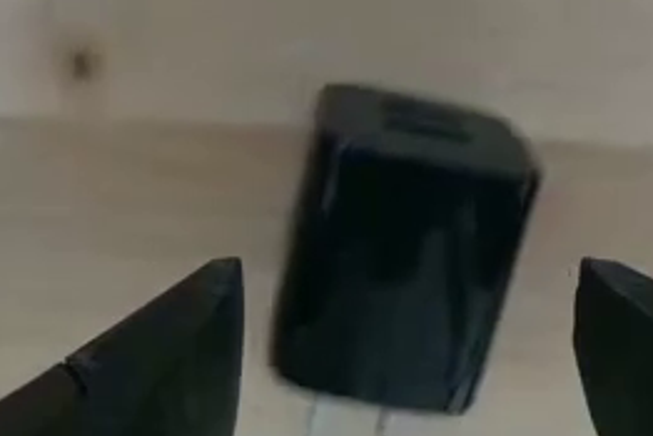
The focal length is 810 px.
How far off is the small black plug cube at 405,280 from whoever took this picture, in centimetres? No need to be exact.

12 cm.

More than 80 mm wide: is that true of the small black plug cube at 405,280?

No.

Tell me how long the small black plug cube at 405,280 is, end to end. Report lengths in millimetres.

48 mm.

